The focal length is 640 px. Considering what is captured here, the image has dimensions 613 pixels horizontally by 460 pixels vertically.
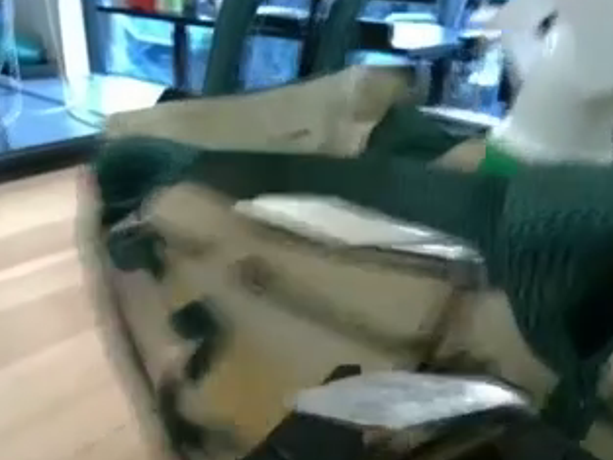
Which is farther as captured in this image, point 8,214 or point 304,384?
point 8,214

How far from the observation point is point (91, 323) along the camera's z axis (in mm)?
335

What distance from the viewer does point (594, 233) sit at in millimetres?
97

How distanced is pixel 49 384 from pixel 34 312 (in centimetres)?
7.0

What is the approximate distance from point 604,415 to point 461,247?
3.7cm

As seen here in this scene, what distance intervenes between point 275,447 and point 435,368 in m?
0.052

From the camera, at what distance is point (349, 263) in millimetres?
124

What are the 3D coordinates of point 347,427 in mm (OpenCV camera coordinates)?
(5, 25, 78)

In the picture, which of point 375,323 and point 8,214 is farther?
point 8,214

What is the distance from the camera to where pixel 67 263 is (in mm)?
401

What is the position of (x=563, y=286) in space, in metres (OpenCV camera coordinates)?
(0.042, 0.009, 0.101)

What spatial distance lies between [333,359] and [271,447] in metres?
0.057

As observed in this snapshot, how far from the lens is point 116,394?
0.922 feet

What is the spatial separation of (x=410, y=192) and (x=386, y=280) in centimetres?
1.8

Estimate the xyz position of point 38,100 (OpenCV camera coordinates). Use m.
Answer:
(-1.775, -0.848, 4.360)

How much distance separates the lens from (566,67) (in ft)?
0.402

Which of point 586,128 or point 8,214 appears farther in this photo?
point 8,214

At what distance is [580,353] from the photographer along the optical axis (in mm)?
101

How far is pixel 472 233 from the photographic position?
0.113m

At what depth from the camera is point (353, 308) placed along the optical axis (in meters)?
0.125
